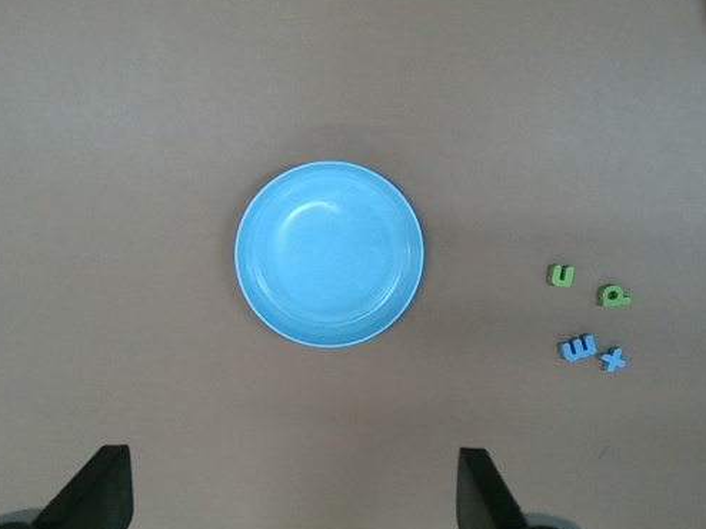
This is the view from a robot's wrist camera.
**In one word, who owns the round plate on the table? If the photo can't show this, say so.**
Unknown

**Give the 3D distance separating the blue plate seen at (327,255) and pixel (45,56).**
Close to 14 in.

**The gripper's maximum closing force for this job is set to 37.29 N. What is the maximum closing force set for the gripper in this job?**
37.29 N

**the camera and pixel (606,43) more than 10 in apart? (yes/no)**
Yes.

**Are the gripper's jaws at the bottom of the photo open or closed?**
Open

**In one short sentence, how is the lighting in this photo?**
The lighting is soft and somewhat dim, with faint shadows.

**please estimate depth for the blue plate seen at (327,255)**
Roughly 24 in from the viewpoint.

